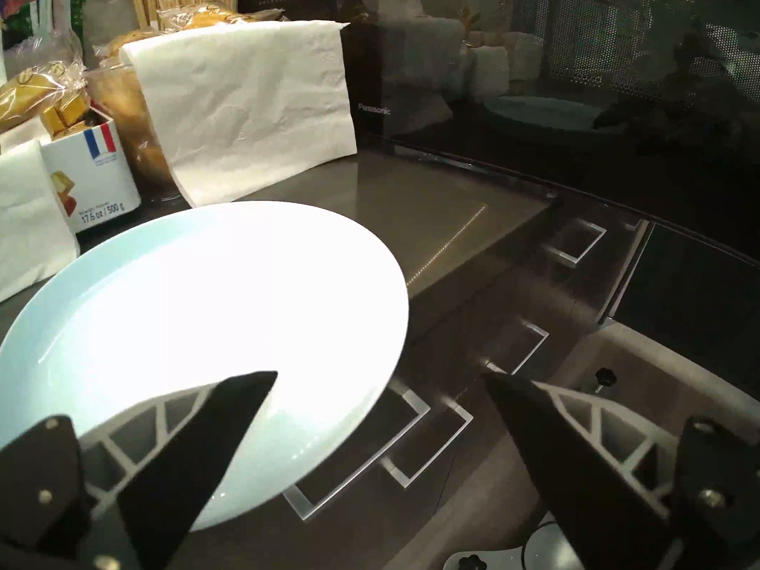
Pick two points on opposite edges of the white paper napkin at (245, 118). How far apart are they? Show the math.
Physical size ≈ 12.2 cm
Opposite edges: (229, 25), (258, 189)
Apparent size = √((258 − 229)² + (189 − 25)²) = 167 px
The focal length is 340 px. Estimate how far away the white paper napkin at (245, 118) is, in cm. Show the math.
Depth = focal length × physical size ÷ apparent size = 340 × 12.2 ÷ 167 = 24.8 cm
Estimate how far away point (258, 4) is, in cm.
36.8
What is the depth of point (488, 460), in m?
0.915
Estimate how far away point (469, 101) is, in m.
0.263
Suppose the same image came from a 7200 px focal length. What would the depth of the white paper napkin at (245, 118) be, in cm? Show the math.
Depth = focal length × physical size ÷ apparent size = 7200 × 12.2 ÷ 167 = 526.0 cm
